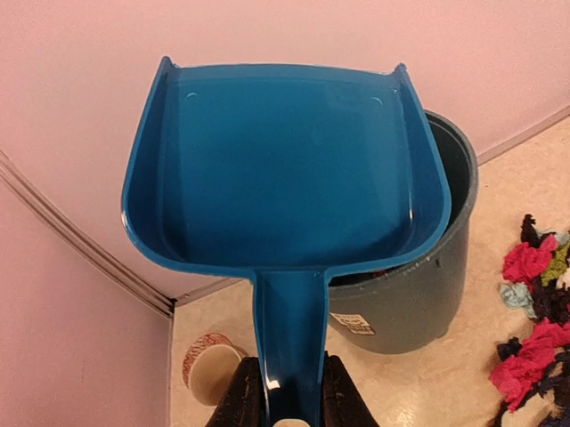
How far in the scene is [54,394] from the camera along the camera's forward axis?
35.1 centimetres

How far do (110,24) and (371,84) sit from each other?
0.416 metres

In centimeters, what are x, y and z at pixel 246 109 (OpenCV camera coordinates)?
(-1.7, -4.5, 13.0)

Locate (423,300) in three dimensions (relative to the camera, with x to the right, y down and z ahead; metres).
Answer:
(0.125, 0.078, 0.260)

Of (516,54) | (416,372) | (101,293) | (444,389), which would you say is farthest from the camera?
(101,293)

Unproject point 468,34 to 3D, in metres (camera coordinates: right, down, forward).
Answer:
(0.314, -0.310, 0.418)

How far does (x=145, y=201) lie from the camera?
0.108 metres

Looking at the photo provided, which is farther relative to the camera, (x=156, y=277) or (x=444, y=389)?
(x=156, y=277)

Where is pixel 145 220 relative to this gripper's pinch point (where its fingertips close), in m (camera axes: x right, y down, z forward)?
(-0.052, -0.048, 0.013)

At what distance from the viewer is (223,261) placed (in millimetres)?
115

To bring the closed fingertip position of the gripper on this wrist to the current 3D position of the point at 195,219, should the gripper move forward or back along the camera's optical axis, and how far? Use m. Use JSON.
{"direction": "forward", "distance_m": 0.024}

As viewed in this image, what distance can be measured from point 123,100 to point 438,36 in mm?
517

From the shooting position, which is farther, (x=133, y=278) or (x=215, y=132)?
(x=133, y=278)

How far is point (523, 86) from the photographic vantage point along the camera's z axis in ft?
1.603

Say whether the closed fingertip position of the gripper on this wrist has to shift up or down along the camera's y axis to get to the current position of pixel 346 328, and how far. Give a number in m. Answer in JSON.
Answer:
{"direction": "down", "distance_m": 0.070}

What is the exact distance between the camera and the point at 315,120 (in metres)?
0.129

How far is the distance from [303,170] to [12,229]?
586mm

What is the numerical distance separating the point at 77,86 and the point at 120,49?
9.6 cm

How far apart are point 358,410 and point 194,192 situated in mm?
96

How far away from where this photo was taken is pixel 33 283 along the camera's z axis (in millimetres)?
423

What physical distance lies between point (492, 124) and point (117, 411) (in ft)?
3.066

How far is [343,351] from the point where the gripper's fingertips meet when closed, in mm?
408

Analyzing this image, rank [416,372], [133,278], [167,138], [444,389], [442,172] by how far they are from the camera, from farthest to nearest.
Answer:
[133,278] > [416,372] > [444,389] > [167,138] > [442,172]

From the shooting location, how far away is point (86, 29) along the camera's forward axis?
13.35 inches

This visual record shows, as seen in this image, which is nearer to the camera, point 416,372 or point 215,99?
point 215,99

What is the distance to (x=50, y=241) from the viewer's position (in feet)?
1.650

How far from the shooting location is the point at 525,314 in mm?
343
